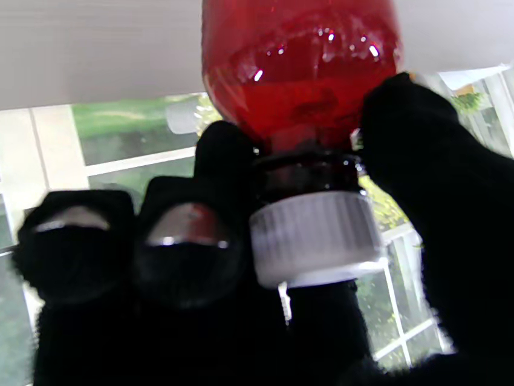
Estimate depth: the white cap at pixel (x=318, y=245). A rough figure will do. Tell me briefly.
Somewhere near 0.07 m.
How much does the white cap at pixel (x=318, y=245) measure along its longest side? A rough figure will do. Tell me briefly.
Somewhere around 0.03 m.
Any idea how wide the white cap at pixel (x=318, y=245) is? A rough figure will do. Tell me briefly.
It's about 0.02 m across.
